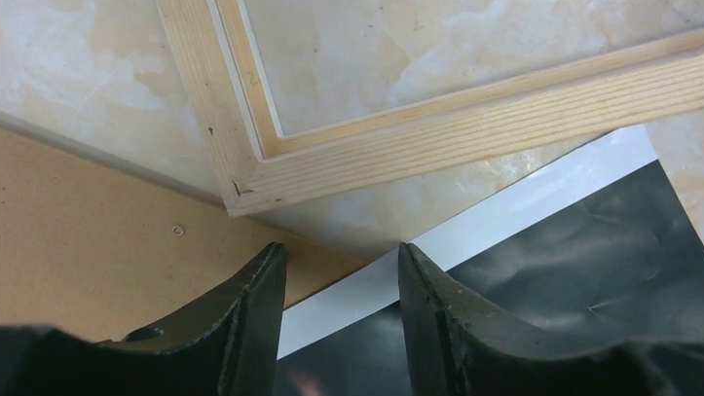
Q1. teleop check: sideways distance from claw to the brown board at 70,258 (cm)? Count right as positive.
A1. -10.9

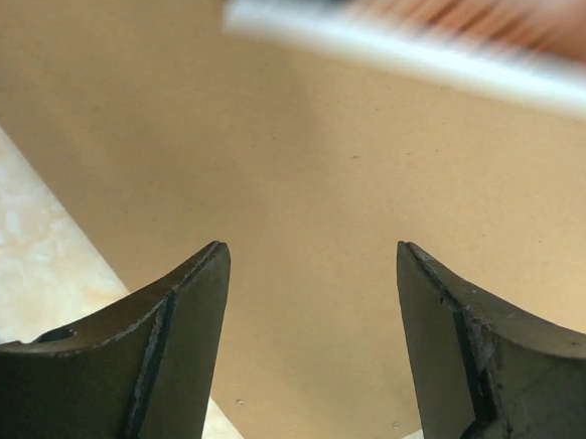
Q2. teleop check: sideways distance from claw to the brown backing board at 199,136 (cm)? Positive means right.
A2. -5.9

